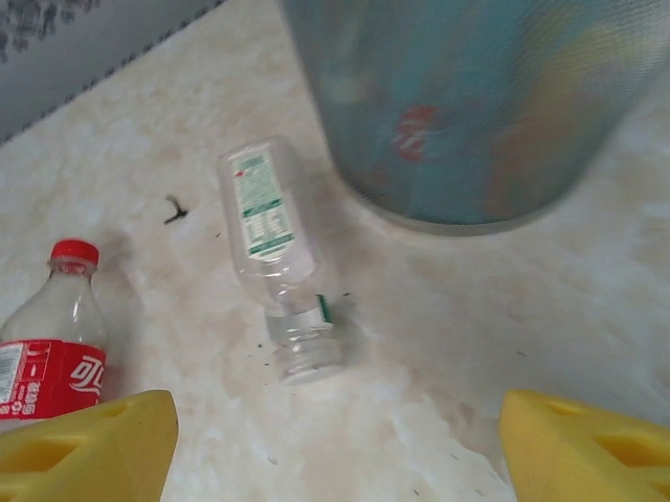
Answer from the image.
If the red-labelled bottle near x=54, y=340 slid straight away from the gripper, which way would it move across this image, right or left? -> left
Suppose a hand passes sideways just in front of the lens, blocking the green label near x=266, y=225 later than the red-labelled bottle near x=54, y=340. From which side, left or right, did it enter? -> left
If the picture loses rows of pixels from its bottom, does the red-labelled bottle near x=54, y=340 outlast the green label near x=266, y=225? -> no
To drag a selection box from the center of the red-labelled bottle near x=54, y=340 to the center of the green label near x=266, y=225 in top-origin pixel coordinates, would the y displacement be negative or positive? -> negative
